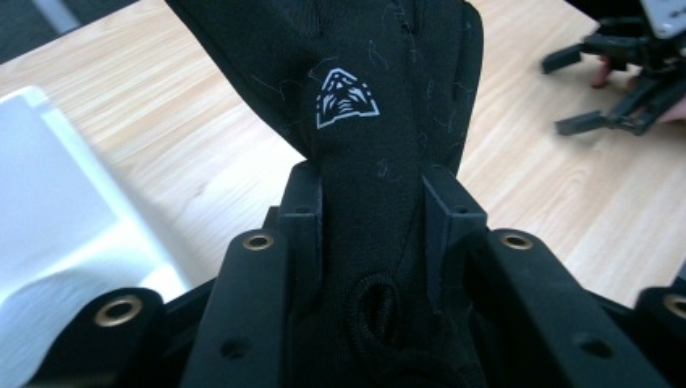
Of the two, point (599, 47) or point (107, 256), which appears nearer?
point (107, 256)

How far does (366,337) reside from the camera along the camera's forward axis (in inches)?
3.35

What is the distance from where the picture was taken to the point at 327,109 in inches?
4.07

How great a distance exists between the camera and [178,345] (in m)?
0.065

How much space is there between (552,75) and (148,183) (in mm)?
470

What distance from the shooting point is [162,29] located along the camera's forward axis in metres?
0.393

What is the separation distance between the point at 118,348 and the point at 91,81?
15.73 inches

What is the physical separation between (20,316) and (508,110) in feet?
1.594

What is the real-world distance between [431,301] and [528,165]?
328 mm

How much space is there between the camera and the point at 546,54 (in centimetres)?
44.4

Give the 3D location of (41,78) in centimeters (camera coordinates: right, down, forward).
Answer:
(-30.3, -11.6, 35.0)

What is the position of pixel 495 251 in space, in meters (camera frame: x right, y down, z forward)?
(0.033, 0.012, 0.075)

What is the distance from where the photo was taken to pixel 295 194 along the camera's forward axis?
0.092 metres

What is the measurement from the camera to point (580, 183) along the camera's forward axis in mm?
363

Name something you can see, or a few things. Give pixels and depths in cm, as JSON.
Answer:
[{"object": "white box", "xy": [55, 201], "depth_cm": 22.8}, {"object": "glove", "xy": [381, 104], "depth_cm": 10.2}]

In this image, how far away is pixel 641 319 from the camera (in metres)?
0.063

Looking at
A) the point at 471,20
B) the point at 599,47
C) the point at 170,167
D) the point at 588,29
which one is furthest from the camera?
the point at 588,29

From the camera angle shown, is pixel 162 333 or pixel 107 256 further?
pixel 107 256
